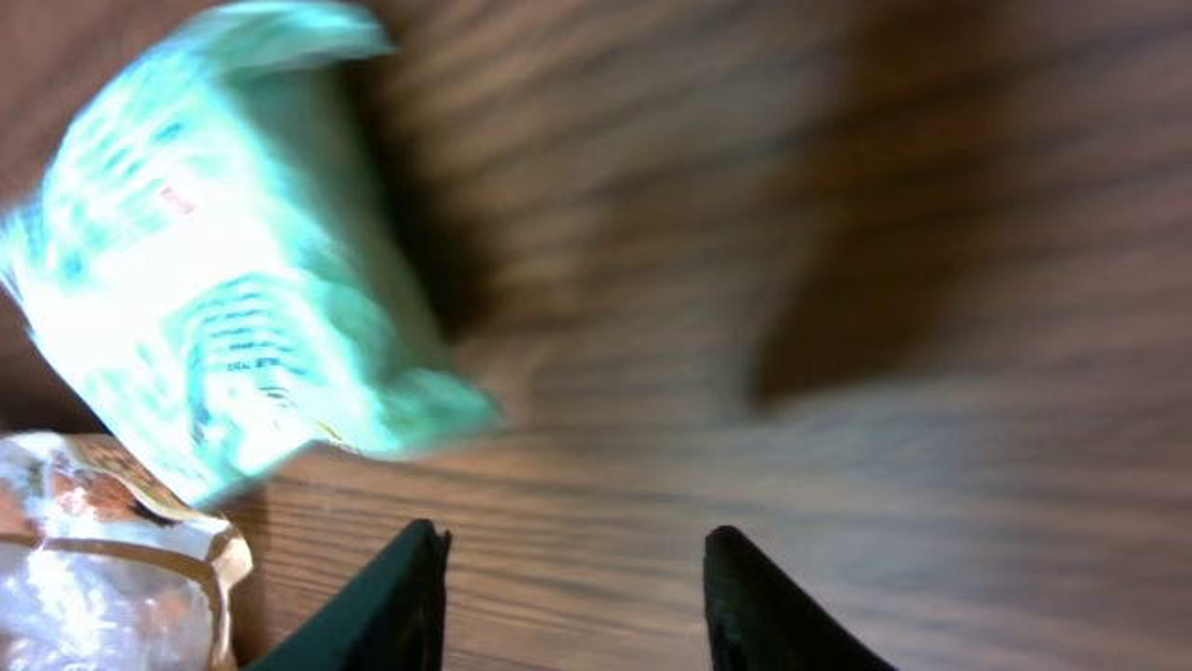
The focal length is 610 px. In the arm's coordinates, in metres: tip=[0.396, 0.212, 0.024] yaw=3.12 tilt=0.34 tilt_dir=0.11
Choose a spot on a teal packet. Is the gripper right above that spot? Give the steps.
Teal packet: pixel (209, 278)
Where the gripper would land: (641, 442)
Gap right in the picture ≈ -0.077 m
Gap up in the picture ≈ 0.033 m
Picture right, in the arm's axes = (cos(yaw), sin(yaw)) = (cos(3.12), sin(3.12)) = (-1.000, 0.022)
Picture up, in the arm's axes = (-sin(yaw), cos(yaw)) = (-0.022, -1.000)
Move = gap right × picture right + gap up × picture up = -0.077 × (-1.000, 0.022) + 0.033 × (-0.022, -1.000) = (0.076, -0.035) m
Target = tip + move = (0.396, 0.212) + (0.076, -0.035) = (0.472, 0.177) m
Length of the move = √(0.076² + (-0.035)²) = 0.084 m
Lined up (within 0.02 m)? 0.084 ≥ 0.02, so no
